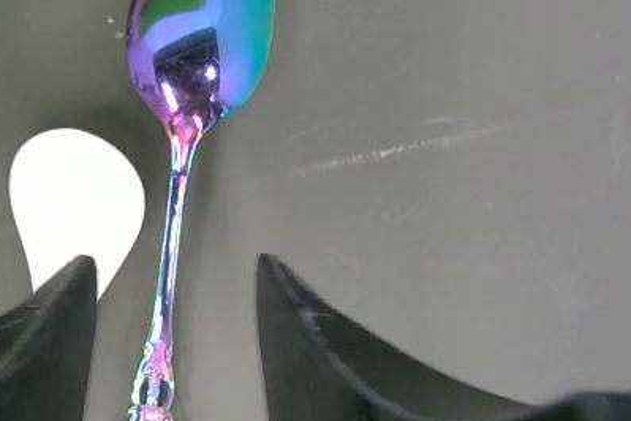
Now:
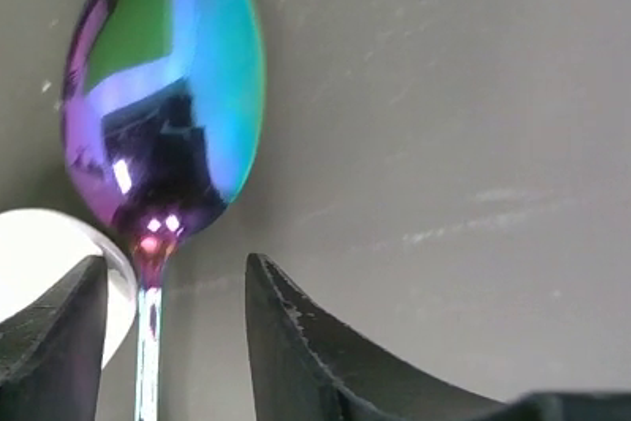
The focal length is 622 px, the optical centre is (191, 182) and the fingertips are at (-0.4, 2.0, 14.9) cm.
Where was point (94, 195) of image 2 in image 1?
[148, 104]
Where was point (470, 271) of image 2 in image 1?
[423, 183]
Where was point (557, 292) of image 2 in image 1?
[490, 203]
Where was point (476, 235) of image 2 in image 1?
[427, 152]
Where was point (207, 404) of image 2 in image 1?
[216, 293]
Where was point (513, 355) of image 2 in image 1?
[457, 259]
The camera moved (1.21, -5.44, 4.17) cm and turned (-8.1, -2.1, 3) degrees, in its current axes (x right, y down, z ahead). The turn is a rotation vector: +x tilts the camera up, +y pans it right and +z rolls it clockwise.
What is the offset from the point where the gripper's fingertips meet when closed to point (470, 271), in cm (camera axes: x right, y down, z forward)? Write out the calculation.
Match in image 1: (423, 183)
Lens distortion: small
With the camera's turn undone = (423, 183) rotated by (8.1, 2.1, -3) degrees = (450, 81)
Shift in y = 81 − 271 = -190 px
Pixels from centre = 81 − 182 = -101 px
Depth = (focal length × move down − pixels from centre × move ahead) / shift = (622 × (-5.44) − (-101) × 4.17) / (-190) = (-3383.68 − (-421.17)) / (-190) = -2962.51 / (-190) = 15.6 cm
Right of the camera = (x − centre x) × depth / focal length = (470 − 191) × 15.6 / 622 = 7.0 cm
Down from the camera = (y − centre y) × depth / focal length = (271 − 182) × 15.6 / 622 = 2.2 cm
From the fingertips = (right, down, depth) − fingertips = (7.0, 2.2, 15.6) − (-0.4, 2.0, 14.9) = (7.4, 0.2, 0.7) cm
Between the fingers? no
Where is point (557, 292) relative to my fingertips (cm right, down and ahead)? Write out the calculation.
Match in image 1: (490, 203)
Lens distortion: small
With the camera's turn undone = (490, 203) rotated by (8.1, 2.1, -3) degrees = (519, 98)
Shift in y = 98 − 292 = -194 px
Pixels from centre = 98 − 182 = -84 px
Depth = (focal length × move down − pixels from centre × move ahead) / shift = (622 × (-5.44) − (-84) × 4.17) / (-194) = (-3383.68 − (-350.28)) / (-194) = -3033.4 / (-194) = 15.6 cm
Right of the camera = (x − centre x) × depth / focal length = (557 − 191) × 15.6 / 622 = 9.2 cm
Down from the camera = (y − centre y) × depth / focal length = (292 − 182) × 15.6 / 622 = 2.8 cm
From the fingertips = (right, down, depth) − fingertips = (9.2, 2.8, 15.6) − (-0.4, 2.0, 14.9) = (9.6, 0.8, 0.7) cm
Between the fingers? no
